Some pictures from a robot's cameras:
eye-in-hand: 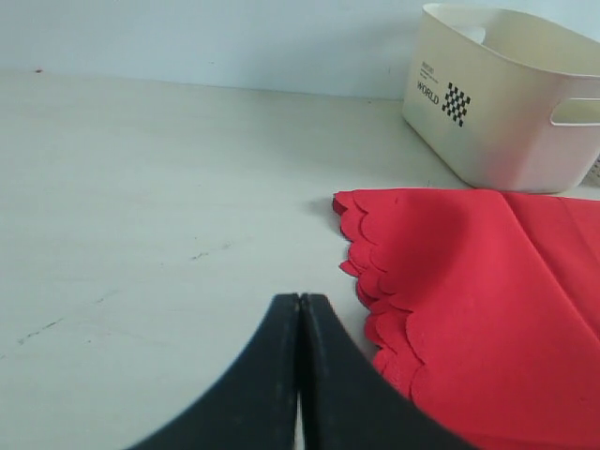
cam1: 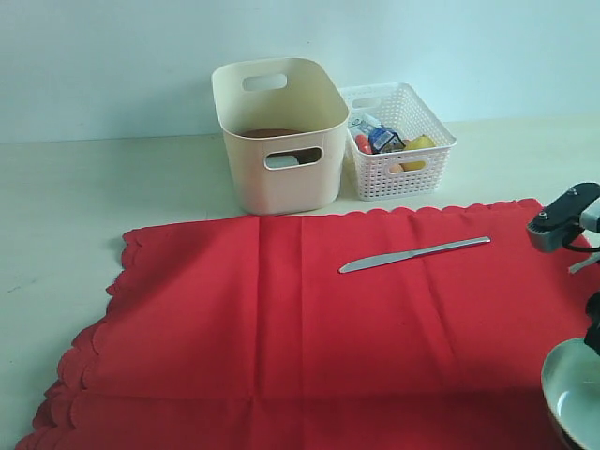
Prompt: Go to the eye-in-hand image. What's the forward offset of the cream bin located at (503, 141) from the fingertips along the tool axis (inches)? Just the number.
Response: 14

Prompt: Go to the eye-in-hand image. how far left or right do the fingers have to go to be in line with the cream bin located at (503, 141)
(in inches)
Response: 8 right

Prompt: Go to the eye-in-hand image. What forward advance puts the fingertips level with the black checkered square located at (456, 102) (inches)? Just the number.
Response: 16

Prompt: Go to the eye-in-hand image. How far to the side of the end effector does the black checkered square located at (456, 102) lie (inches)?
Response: 7 right

